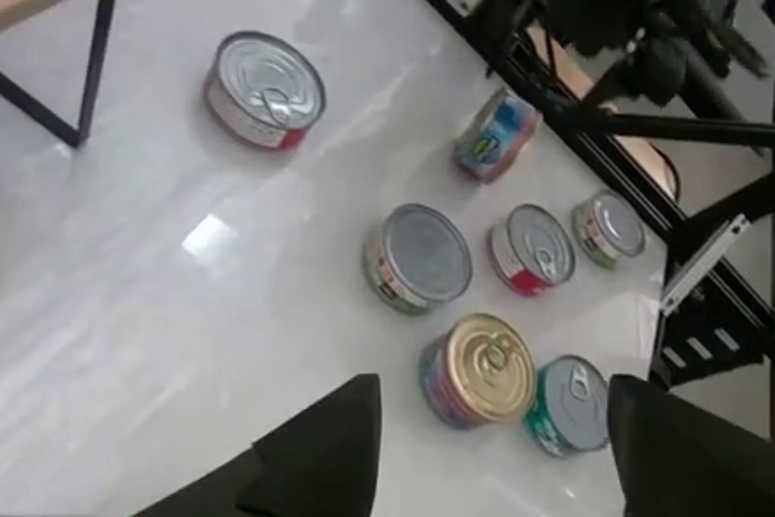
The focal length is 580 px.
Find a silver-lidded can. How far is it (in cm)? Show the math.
Pixel: (416, 250)
Endpoints: (384, 223), (450, 299)
Apparent size = √((450 - 384)² + (299 - 223)²) = 101 px
Real size ≈ 7.9 cm
Distance from the camera = focal length × real size / apparent size = 580 × 7.9 / 101 = 45.4 cm
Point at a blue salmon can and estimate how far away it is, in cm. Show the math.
Pixel: (494, 137)
Endpoints: (469, 173), (521, 99)
Apparent size = √((521 - 469)² + (173 - 99)²) = 90 px
Real size ≈ 8.4 cm
Distance from the camera = focal length × real size / apparent size = 580 × 8.4 / 90 = 54.1 cm
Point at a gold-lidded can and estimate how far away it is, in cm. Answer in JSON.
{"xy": [491, 365], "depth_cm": 44.4}
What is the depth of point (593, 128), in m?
0.71
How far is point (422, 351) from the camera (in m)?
0.46
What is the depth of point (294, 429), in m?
0.08
